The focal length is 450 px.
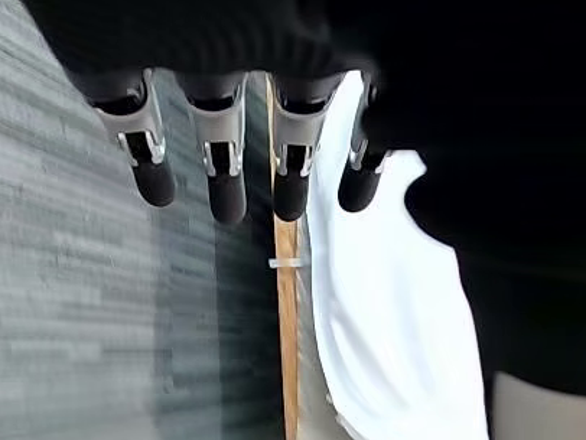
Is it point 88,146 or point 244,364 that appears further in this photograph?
point 244,364

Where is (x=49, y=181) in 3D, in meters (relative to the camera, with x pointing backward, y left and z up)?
(-0.620, 0.339, 0.054)

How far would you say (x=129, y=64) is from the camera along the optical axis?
0.255 feet

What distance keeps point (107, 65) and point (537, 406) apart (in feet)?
0.284

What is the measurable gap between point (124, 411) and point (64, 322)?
0.180m

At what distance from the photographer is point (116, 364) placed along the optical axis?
25.99 inches

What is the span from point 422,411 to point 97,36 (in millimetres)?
594

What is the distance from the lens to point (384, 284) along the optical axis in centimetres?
64.3

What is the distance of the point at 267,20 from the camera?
67 mm

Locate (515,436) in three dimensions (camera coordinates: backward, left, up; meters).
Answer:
(-0.071, -0.035, -0.034)

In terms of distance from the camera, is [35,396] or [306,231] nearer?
[35,396]

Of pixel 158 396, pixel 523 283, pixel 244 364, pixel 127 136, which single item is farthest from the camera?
pixel 244 364

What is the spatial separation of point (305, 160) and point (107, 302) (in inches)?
23.65

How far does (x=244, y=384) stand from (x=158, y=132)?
3.046 feet

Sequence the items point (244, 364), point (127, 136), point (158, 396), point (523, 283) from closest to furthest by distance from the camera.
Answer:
1. point (523, 283)
2. point (127, 136)
3. point (158, 396)
4. point (244, 364)

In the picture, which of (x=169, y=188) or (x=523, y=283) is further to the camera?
(x=169, y=188)

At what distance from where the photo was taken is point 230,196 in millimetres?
174

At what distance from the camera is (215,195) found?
6.88 inches

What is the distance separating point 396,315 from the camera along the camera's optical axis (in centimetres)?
62.3

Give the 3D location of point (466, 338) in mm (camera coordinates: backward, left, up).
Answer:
(-600, -227, -157)

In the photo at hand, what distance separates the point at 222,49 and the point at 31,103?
0.658 metres

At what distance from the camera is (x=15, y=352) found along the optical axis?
1.711 ft

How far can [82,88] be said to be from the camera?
0.099 m
